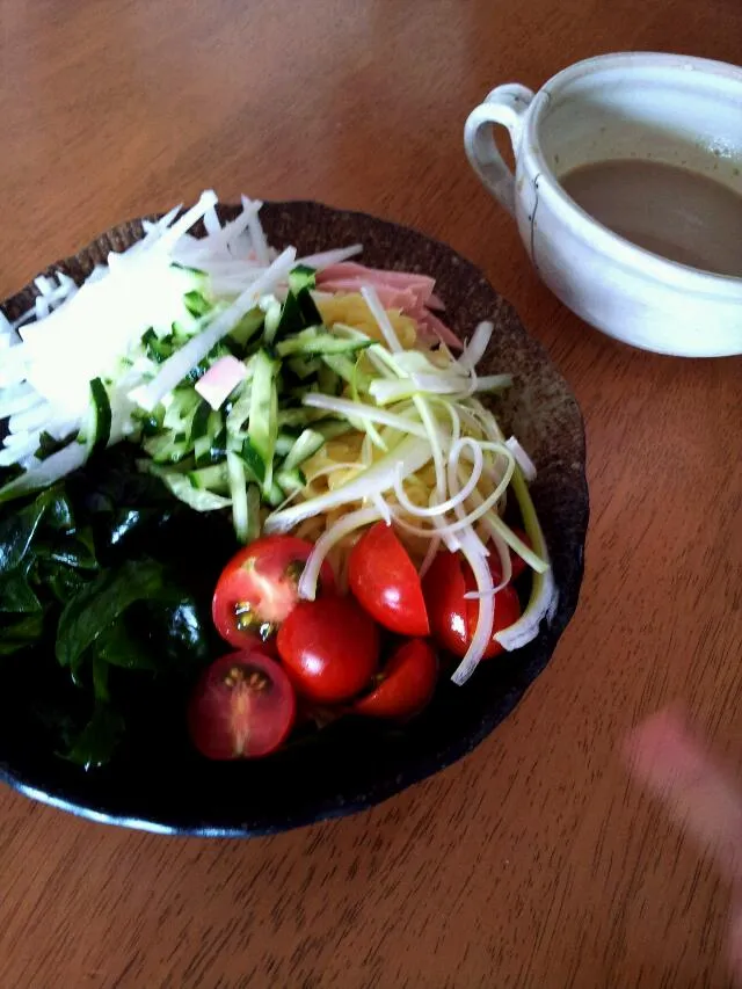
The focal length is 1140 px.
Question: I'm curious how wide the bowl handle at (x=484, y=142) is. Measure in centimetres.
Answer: 1.7 centimetres.

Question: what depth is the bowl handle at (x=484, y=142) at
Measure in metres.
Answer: 0.347 metres.

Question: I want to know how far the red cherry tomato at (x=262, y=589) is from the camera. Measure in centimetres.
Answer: 28.6 centimetres.

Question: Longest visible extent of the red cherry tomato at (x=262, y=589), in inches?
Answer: 1.3 inches.

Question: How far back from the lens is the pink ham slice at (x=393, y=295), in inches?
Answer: 13.1 inches.

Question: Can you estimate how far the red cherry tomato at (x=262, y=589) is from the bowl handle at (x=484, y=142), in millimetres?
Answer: 157 millimetres.

